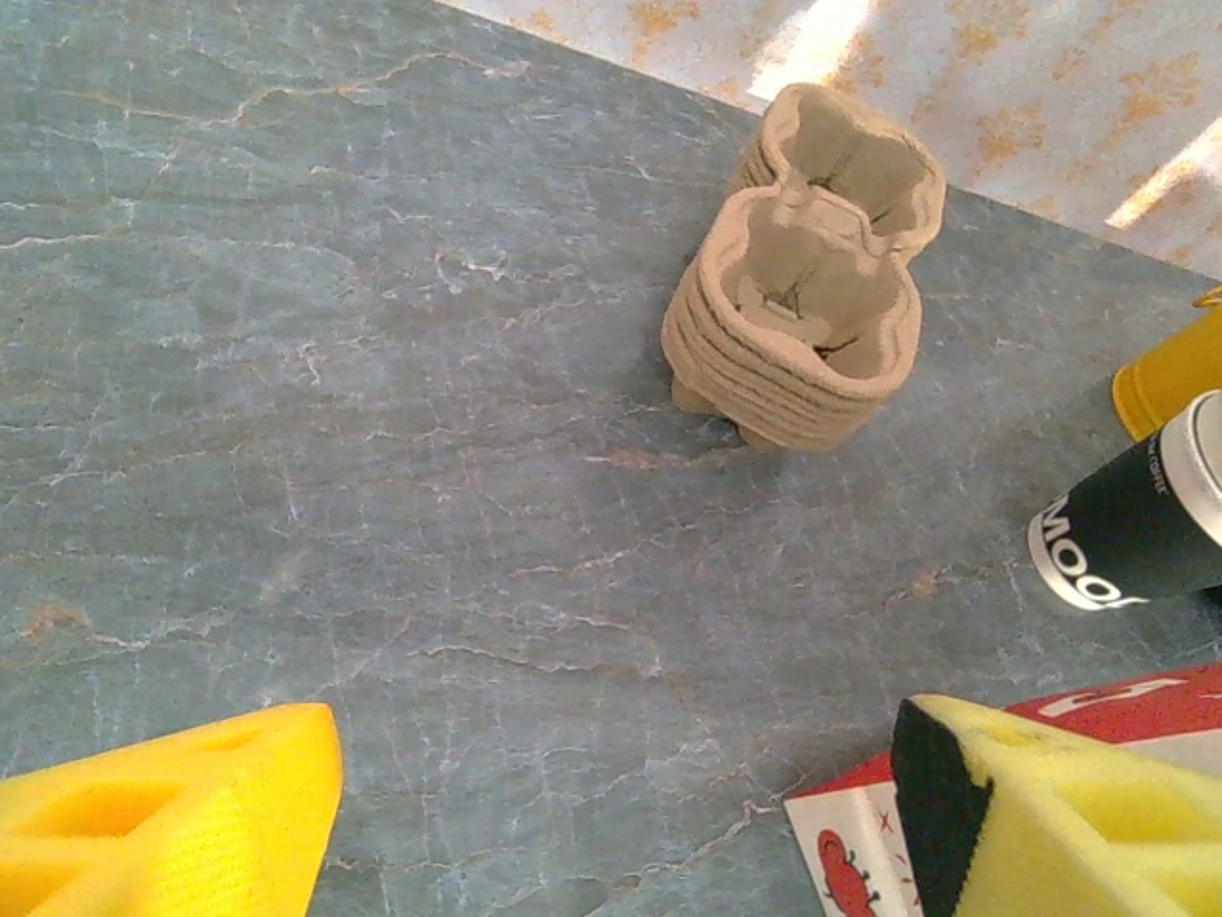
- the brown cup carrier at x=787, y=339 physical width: 10.5 cm
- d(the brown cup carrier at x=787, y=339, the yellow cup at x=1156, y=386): 32.8 cm
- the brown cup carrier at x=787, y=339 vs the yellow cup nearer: The brown cup carrier
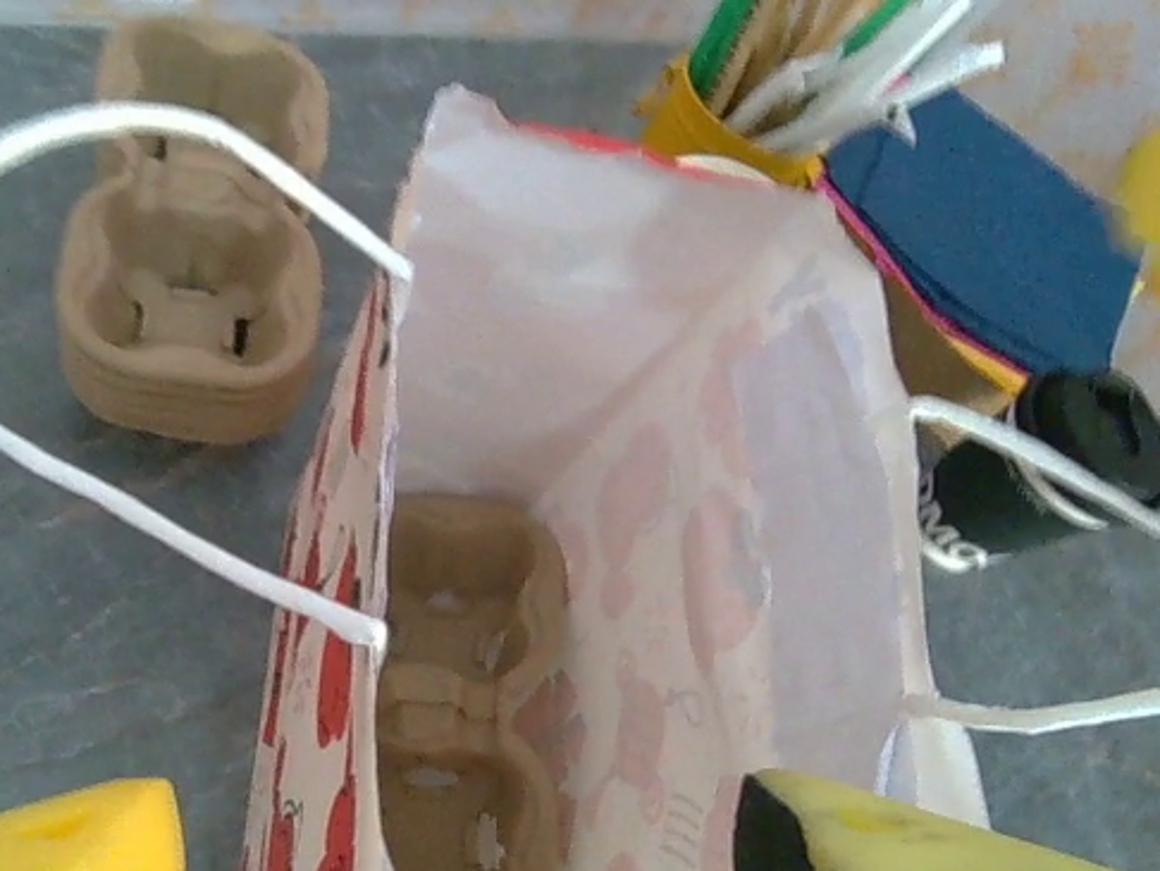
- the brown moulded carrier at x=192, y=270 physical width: 10.7 cm
